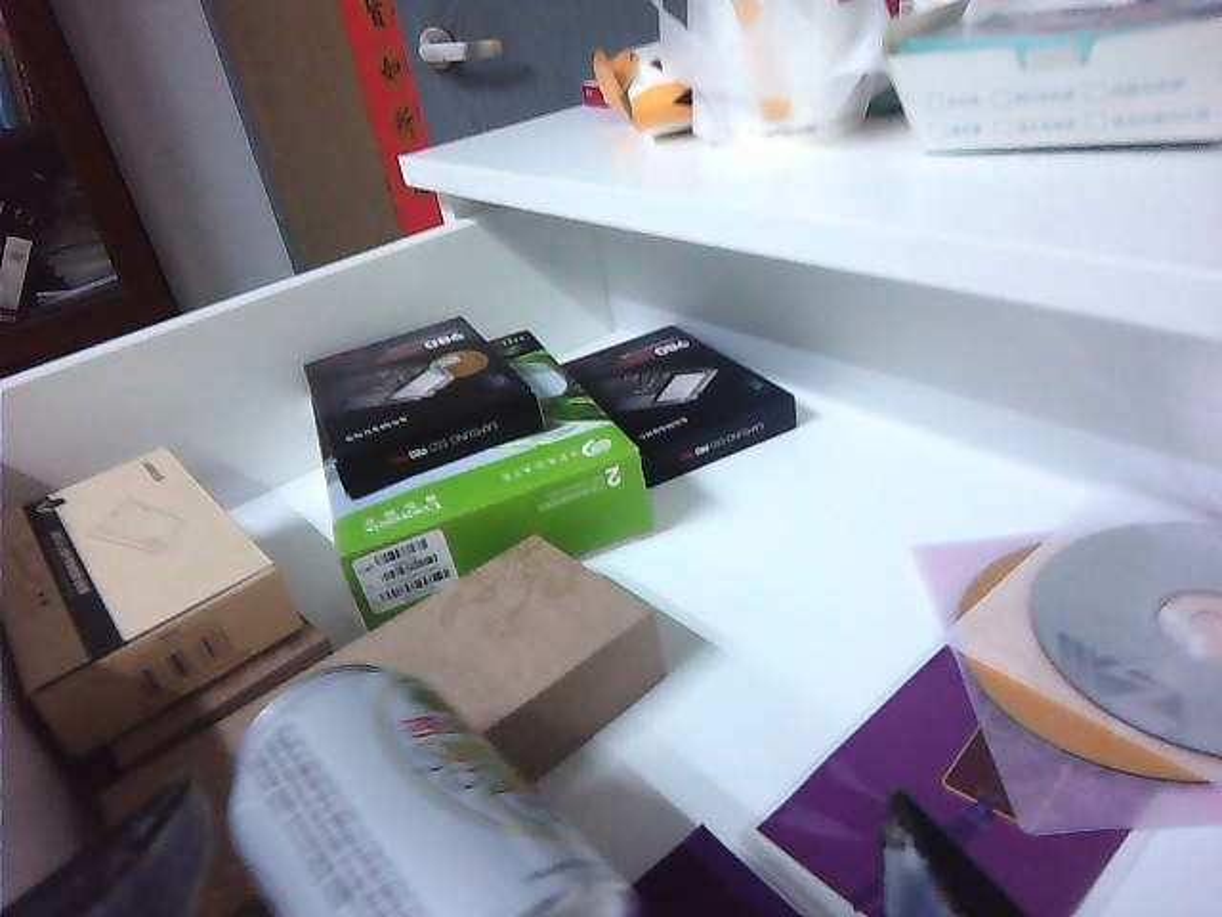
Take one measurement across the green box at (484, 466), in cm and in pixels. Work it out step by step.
Real span ~ 13.4 cm
Edges: (333, 519), (611, 422)
Apparent span = sqrt((611 - 333)**2 + (519 - 422)**2) = 294 px
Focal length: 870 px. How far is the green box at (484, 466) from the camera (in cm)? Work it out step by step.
Distance = focal length * real span / apparent span = 870 * 13.4 / 294 = 39.7 cm
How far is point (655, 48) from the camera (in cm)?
46.2
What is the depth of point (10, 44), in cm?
157.3
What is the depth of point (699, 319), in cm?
55.7
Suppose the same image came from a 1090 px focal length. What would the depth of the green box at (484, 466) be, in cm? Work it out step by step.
Distance = focal length * real span / apparent span = 1090 * 13.4 / 294 = 49.7 cm
